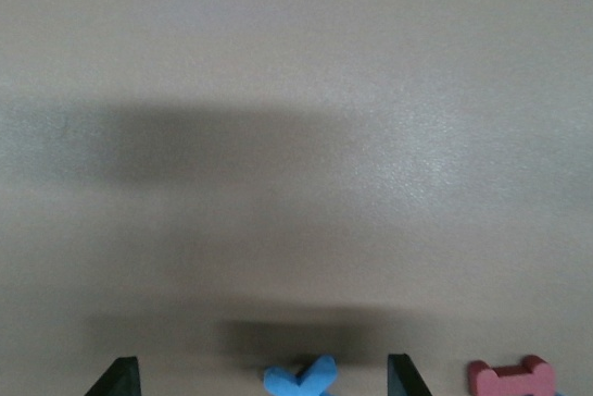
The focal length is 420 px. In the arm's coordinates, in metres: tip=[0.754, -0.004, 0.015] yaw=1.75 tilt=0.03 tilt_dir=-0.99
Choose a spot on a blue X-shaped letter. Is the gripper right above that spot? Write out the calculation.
Blue X-shaped letter: pixel (303, 394)
Where the gripper would land: (267, 345)
Gap right in the image ~ 0.015 m
Gap up in the image ~ -0.018 m
Image right, in the arm's axes = (cos(yaw), sin(yaw)) = (cos(1.75), sin(1.75)) = (-0.178, 0.984)
Image up, in the arm's axes = (-sin(yaw), cos(yaw)) = (-0.984, -0.178)
Move = gap right * image right + gap up * image up = 0.015 * (-0.178, 0.984) + (-0.018) * (-0.984, -0.178) = (0.015, 0.018) m
Target = tip + move = (0.754, -0.004) + (0.015, 0.018) = (0.769, 0.014) m
Distance to move = sqrt(0.015**2 + 0.018**2) = 0.023 m
Lined up (within 0.02 m)? 0.023 >= 0.02, so no
